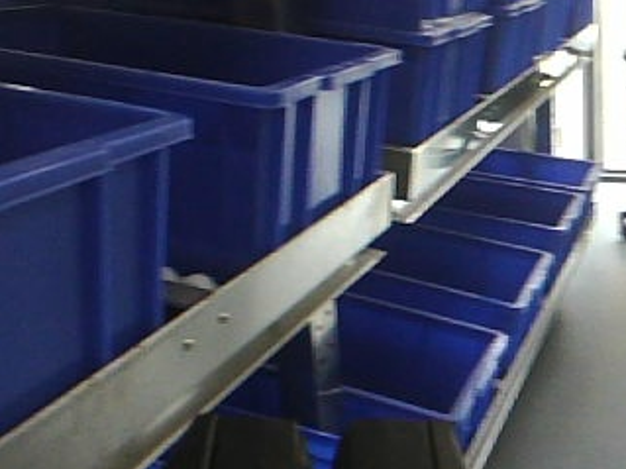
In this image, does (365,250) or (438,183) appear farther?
(438,183)

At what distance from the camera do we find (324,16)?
127.9 cm

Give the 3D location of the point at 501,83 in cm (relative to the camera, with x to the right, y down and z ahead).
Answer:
(32.3, -25.9, 168.1)

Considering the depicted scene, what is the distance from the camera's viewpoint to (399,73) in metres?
1.255

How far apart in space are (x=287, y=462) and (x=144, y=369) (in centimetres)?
57.5

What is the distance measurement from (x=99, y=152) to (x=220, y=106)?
0.839 ft

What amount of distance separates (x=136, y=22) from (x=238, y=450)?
109.6 centimetres

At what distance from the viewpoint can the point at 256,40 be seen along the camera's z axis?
108.5 centimetres

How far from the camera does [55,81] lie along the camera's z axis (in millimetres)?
869

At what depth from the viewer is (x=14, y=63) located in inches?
34.42

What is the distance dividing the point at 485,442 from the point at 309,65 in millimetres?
807

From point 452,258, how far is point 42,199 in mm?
1600

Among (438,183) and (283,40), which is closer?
(283,40)

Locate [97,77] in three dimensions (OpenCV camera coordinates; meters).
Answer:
(-0.187, -0.136, 0.841)

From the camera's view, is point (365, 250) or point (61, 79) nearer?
point (61, 79)

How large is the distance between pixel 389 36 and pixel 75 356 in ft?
2.473

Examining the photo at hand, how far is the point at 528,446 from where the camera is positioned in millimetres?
1992

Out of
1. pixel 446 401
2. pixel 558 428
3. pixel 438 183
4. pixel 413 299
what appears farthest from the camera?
pixel 558 428

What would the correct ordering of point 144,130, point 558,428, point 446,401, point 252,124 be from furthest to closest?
point 558,428, point 446,401, point 252,124, point 144,130

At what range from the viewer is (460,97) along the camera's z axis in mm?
1453

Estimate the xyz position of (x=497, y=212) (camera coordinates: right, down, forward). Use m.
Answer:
(0.474, -0.056, 2.506)

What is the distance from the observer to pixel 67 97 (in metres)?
0.694

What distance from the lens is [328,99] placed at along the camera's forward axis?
0.954 meters
